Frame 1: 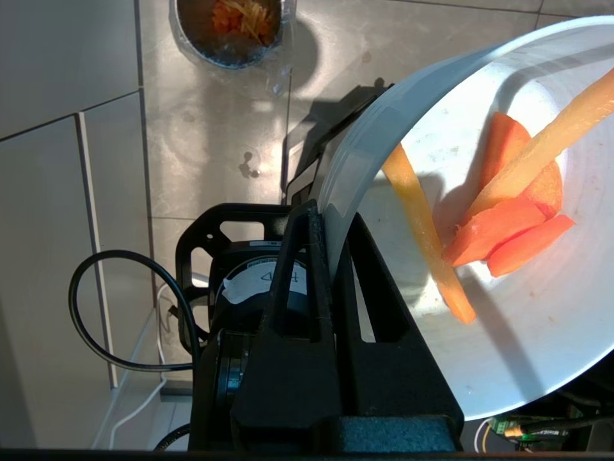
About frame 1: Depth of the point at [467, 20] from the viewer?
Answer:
The camera is 96.3 cm from the point at [467, 20].
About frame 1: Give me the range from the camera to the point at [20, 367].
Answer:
Roughly 49.6 cm from the viewpoint.
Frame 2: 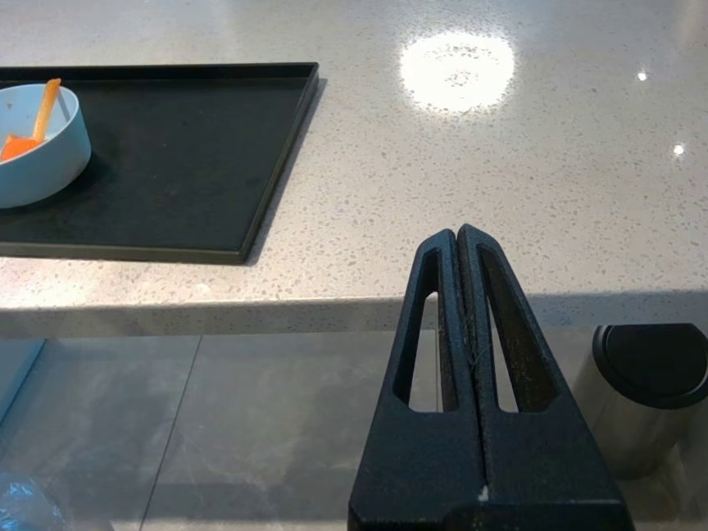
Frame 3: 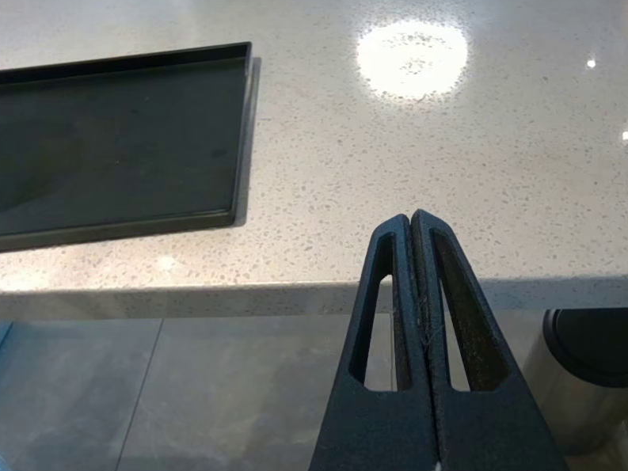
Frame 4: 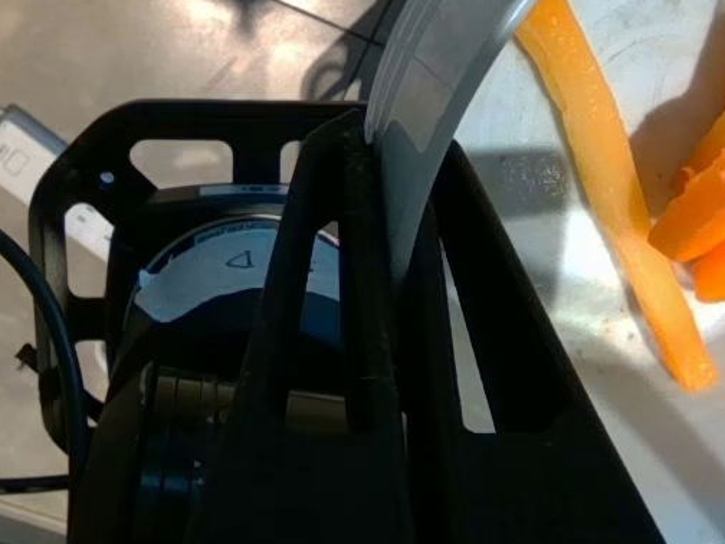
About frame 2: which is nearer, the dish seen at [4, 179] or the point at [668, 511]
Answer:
I'd say the dish seen at [4, 179].
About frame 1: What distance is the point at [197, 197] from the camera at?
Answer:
111.4 cm or so.
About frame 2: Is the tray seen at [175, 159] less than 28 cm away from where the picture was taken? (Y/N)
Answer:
N.
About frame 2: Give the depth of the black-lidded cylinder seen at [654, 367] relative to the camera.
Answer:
It's roughly 74.8 cm from the lens.
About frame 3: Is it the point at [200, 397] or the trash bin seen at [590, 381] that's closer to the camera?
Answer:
It's the trash bin seen at [590, 381].
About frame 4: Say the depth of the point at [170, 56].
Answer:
The depth is 74.5 cm.
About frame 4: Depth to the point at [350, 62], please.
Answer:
Somewhere near 76.8 cm.
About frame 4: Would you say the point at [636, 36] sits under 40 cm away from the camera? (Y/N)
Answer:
Y.
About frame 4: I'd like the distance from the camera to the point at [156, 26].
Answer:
Looks like 73.1 cm.
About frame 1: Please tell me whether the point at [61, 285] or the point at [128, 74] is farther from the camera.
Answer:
The more distant is the point at [128, 74].
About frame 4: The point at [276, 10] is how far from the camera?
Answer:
I'd estimate 73.7 cm.
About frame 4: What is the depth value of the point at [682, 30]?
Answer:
About 19.3 cm from the camera.
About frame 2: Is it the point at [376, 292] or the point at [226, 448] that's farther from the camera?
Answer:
The more distant is the point at [226, 448].
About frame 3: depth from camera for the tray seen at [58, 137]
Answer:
The camera is 45.9 cm from the tray seen at [58, 137].
